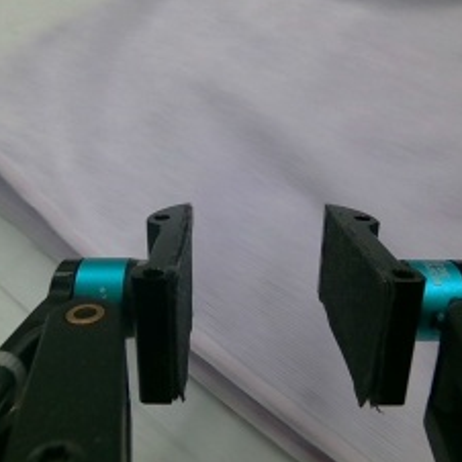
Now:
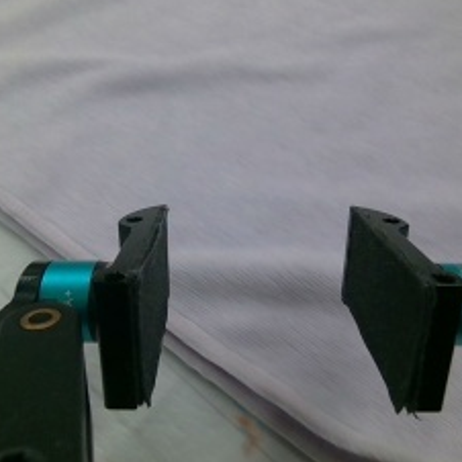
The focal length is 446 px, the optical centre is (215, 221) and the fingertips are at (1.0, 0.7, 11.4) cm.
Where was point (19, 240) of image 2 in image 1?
[23, 240]
